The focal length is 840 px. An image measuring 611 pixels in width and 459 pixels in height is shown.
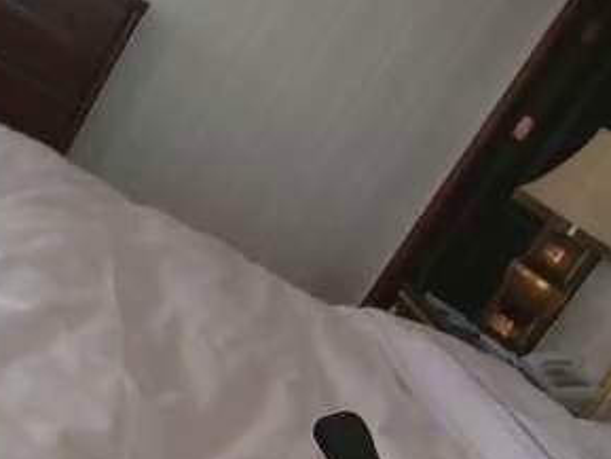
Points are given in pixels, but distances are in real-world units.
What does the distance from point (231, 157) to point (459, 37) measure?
43.23 inches

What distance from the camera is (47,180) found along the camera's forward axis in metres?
1.232

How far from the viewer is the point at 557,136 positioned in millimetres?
3686

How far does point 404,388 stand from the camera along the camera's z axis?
1.394 m

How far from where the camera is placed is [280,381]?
1073 mm

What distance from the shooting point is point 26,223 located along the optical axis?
40.46 inches

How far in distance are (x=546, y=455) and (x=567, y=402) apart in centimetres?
108.2

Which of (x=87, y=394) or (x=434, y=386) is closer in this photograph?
(x=87, y=394)

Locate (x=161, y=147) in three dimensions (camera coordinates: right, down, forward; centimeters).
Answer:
(-58.5, -33.0, 346.1)

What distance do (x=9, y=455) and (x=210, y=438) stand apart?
0.829ft

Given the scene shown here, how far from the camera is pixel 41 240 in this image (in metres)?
1.002

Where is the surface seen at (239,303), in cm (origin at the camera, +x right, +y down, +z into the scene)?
(-9.9, 11.3, 125.9)

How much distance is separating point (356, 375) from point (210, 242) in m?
0.415

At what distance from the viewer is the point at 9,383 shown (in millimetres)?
690

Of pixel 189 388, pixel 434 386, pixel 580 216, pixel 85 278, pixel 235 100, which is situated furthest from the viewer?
pixel 235 100

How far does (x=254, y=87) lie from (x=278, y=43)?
0.652 ft

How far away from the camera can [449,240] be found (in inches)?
150.23

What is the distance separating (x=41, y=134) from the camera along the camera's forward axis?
9.367 feet

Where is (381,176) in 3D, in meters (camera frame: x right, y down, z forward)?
(0.339, -0.228, 3.753)

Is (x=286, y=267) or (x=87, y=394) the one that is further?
(x=286, y=267)

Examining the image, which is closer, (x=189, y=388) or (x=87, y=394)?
(x=87, y=394)

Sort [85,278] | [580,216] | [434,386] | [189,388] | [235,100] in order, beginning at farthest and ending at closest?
[235,100]
[580,216]
[434,386]
[85,278]
[189,388]

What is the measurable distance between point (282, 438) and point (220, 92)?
267.6 cm
